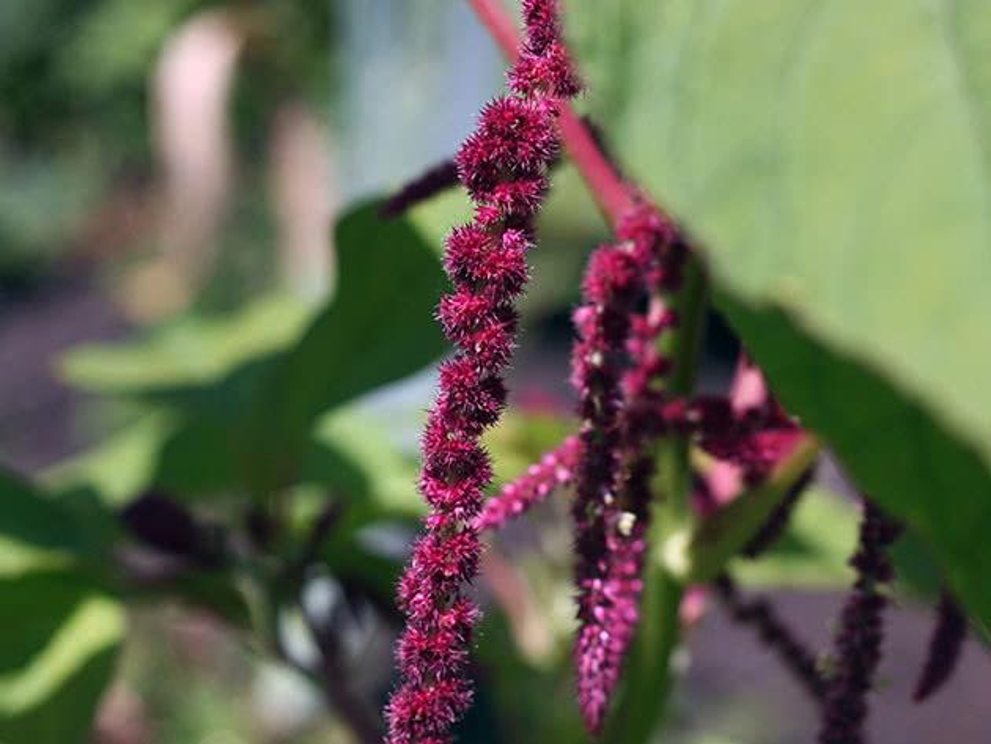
Q: Before the grasp: does the pink flower spike at (532, 486) fit within a 2 centimeters grip aperture?
A) Yes
B) No
A: A
Q: Quick question, how long is the drooping flower tassel at (617, 445)?
A) 6.3 centimeters
B) 11.9 centimeters
A: B
Q: How far into the scene is the pink flower spike at (532, 486), counting from the camera?
A) 87.1 centimeters
B) 42.0 centimeters
A: B
